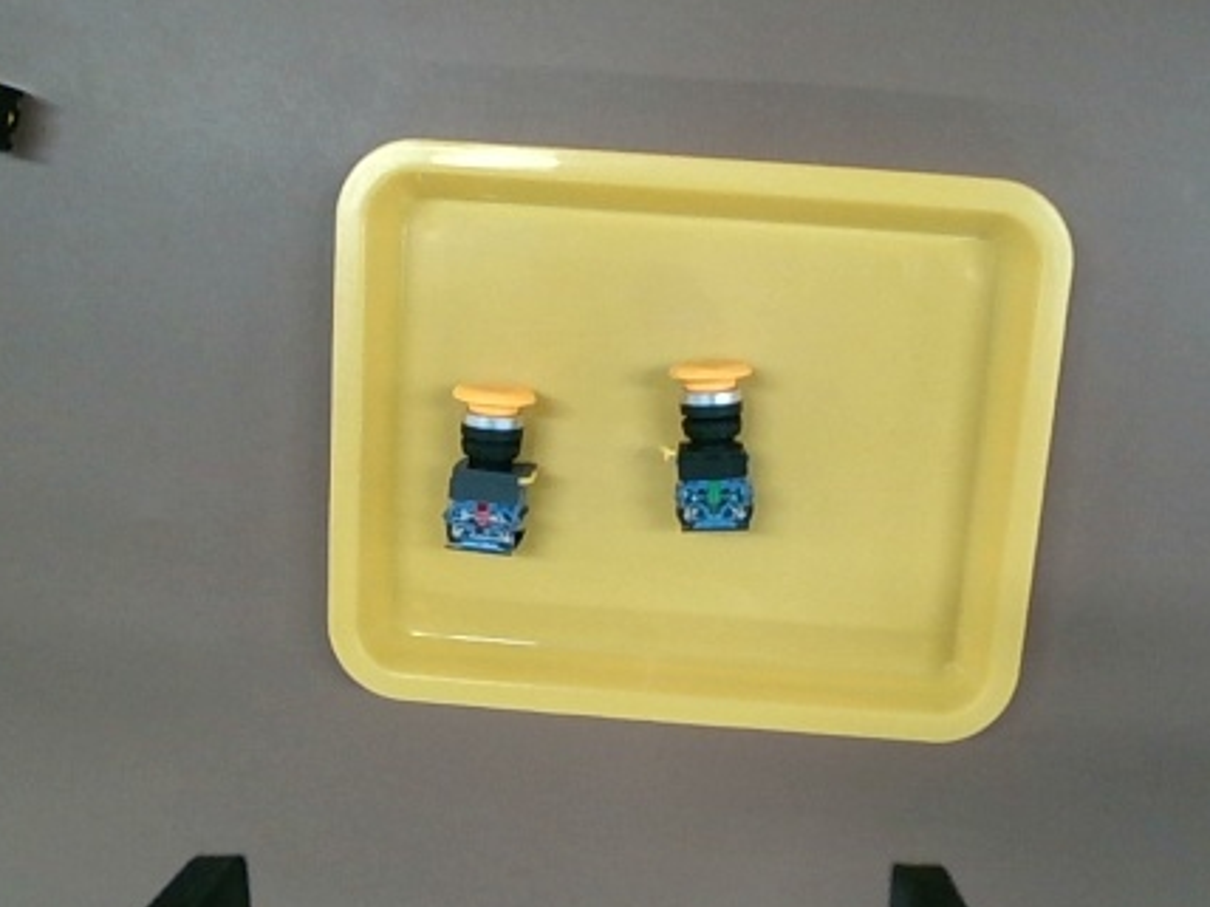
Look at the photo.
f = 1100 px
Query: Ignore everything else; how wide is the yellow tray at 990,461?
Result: Something like 33.5 centimetres.
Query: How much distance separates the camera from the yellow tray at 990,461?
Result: 52.5 centimetres.
